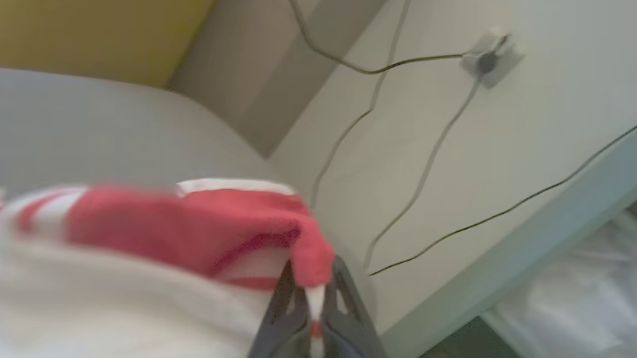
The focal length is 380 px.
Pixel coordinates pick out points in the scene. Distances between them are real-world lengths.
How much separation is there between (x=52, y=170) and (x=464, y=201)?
2.245ft

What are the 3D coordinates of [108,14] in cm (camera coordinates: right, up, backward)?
(-30.8, 24.1, -58.2)

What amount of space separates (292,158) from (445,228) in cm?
37.7

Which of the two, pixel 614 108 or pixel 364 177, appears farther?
pixel 364 177

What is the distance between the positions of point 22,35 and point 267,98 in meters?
0.39

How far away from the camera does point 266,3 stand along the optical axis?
715 mm

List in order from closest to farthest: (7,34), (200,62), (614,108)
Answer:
(7,34)
(614,108)
(200,62)

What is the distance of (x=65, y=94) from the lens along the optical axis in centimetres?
42.3

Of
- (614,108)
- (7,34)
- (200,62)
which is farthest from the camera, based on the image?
(200,62)

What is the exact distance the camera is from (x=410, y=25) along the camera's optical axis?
784mm

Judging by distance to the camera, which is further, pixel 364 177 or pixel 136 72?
pixel 364 177

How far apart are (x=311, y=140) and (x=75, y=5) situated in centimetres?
49.0

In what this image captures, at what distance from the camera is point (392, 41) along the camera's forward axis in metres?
0.80

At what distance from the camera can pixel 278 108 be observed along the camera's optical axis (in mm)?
813

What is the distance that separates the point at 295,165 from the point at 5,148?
0.63 meters

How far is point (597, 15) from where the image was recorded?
0.66m

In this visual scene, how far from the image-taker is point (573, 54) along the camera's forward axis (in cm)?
68.0

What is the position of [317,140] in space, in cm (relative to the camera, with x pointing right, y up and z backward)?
(-0.2, 8.5, -87.6)

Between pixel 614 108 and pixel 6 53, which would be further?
pixel 614 108

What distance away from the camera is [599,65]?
66.7 centimetres

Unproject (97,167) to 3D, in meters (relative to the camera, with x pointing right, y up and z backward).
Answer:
(-0.206, 0.011, -0.354)

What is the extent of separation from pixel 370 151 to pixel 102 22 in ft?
1.73

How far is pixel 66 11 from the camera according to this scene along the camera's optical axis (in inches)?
21.30
